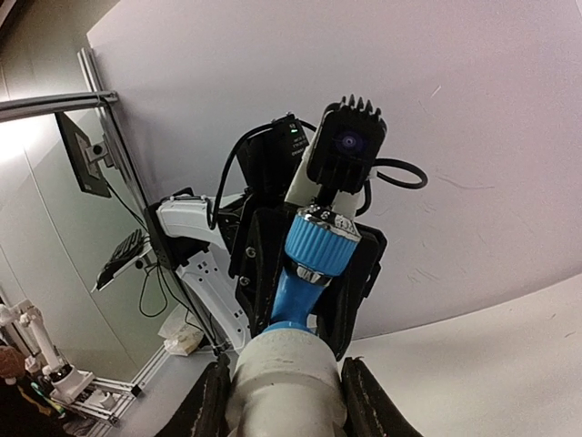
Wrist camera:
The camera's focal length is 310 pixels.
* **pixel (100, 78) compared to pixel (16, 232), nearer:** pixel (100, 78)
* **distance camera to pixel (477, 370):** 0.433 meters
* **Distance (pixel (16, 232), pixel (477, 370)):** 2.602 meters
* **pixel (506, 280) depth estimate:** 0.545 meters
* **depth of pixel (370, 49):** 0.486 meters
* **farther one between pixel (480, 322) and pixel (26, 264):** pixel (26, 264)
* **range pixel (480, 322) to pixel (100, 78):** 1.055 meters
